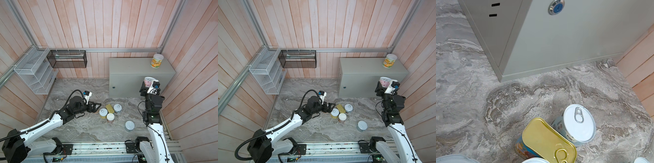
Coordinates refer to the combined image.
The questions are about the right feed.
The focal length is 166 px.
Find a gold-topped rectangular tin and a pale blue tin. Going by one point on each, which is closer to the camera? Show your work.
Gold-topped rectangular tin: pixel (547, 143), depth ≈ 28.0 cm
Pale blue tin: pixel (577, 124), depth ≈ 31.8 cm
Compare the depths: 28.0 < 31.8
Closer to the camera: gold-topped rectangular tin
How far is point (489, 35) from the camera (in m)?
0.315
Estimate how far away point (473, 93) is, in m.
0.299
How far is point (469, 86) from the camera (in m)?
0.300
